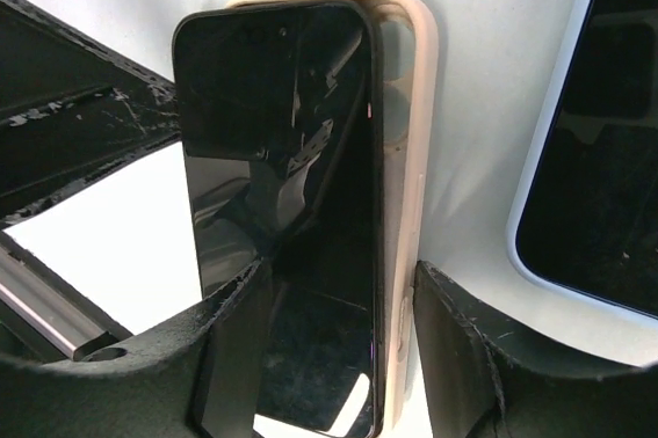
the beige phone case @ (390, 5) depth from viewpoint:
12.5 centimeters.
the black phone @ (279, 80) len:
14.5 centimeters.
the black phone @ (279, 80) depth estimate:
13.3 centimeters.
